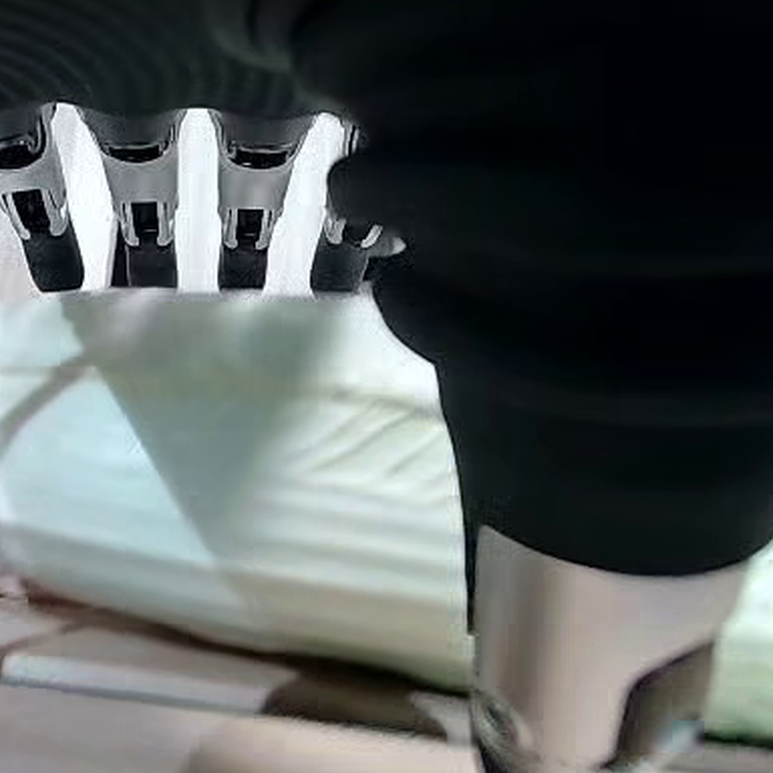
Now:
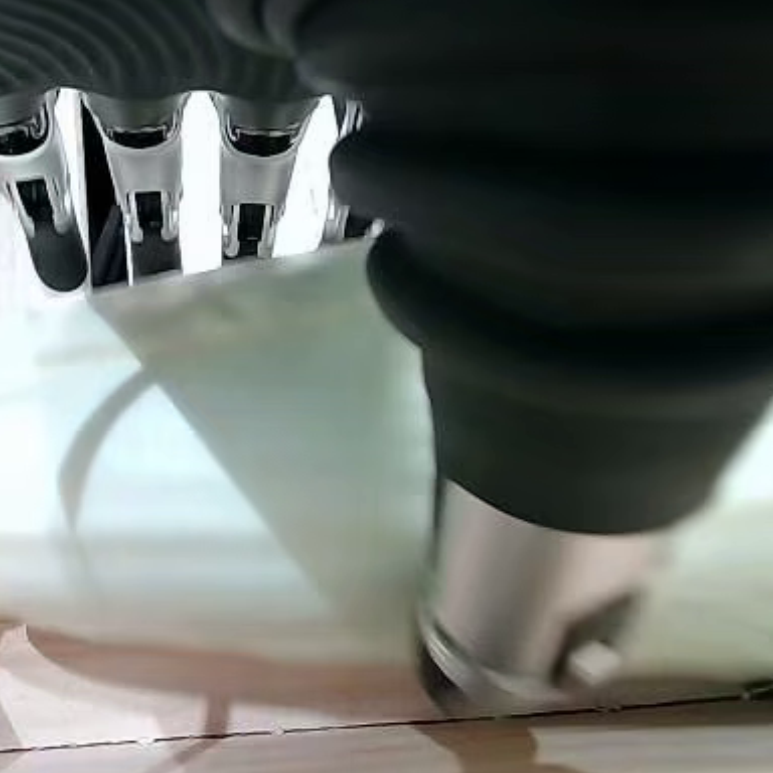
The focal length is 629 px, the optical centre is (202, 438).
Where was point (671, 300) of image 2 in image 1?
on the gripper
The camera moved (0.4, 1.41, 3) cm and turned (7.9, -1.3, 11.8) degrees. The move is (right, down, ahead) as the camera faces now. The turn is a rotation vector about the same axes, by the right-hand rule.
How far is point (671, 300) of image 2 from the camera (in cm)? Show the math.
In image 1: it moves with the camera, so can't triangulate
Depth by eye ≈ 4.9 cm
